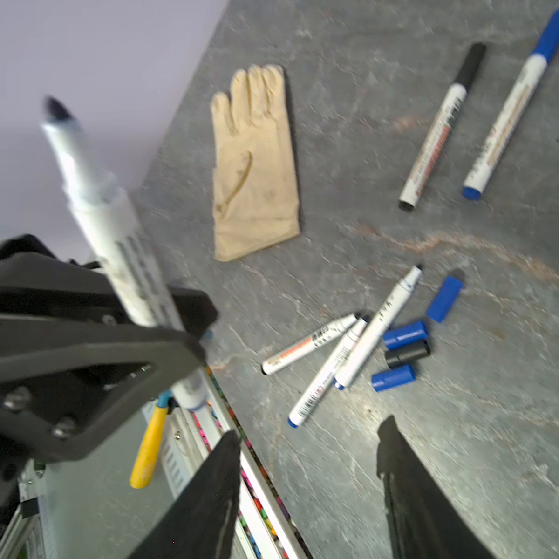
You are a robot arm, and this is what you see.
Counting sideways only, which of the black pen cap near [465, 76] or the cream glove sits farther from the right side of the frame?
The cream glove.

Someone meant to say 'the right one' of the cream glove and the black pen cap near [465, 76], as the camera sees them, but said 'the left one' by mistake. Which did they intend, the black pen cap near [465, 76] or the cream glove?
The black pen cap.

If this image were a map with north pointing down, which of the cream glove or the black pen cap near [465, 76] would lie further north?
The cream glove.

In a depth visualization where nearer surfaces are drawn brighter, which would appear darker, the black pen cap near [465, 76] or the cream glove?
The cream glove.

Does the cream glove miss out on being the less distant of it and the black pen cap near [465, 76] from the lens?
Yes.

